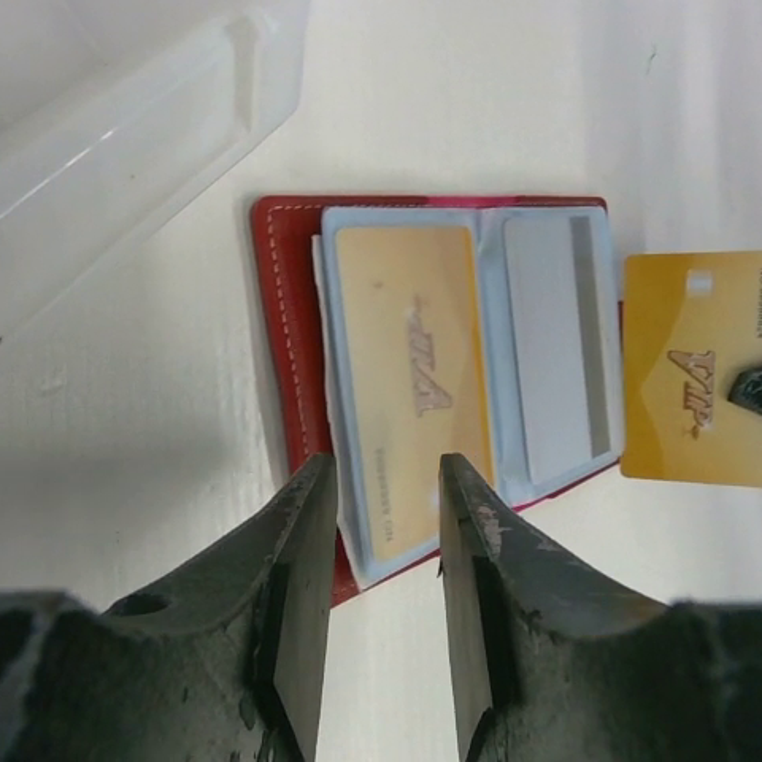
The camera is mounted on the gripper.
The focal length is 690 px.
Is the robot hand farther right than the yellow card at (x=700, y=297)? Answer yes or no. no
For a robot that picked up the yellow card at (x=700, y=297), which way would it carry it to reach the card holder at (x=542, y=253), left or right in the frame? left
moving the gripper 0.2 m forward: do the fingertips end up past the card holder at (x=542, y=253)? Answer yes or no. yes
